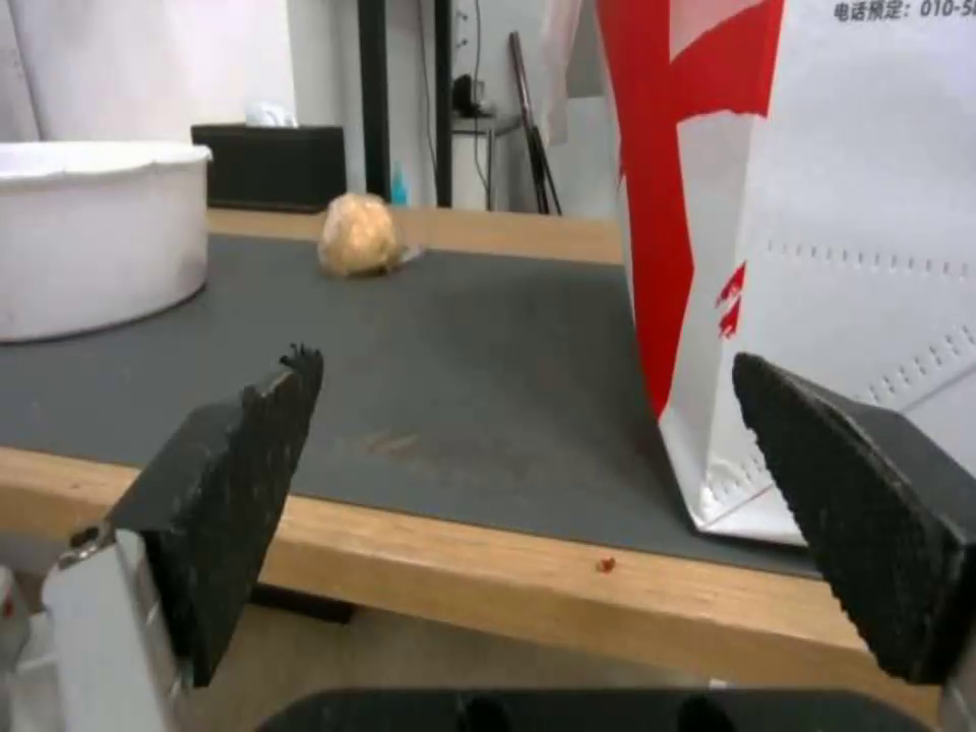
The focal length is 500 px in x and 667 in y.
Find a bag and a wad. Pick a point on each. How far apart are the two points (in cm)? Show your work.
Bag: at (812, 253), depth ≈ 19.3 cm
Wad: at (358, 234), depth ≈ 49.3 cm
Difference in the image plane ≈ 26.5 cm
Depth difference = 49.3 - 19.3 = 30.0 cm
Straight-line distance = √(difference in the image plane² + depth difference²) = √(26.5² + 30.0²) = 40.0 cm
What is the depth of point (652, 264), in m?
0.247
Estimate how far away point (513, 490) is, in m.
0.257
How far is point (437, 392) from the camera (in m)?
0.329
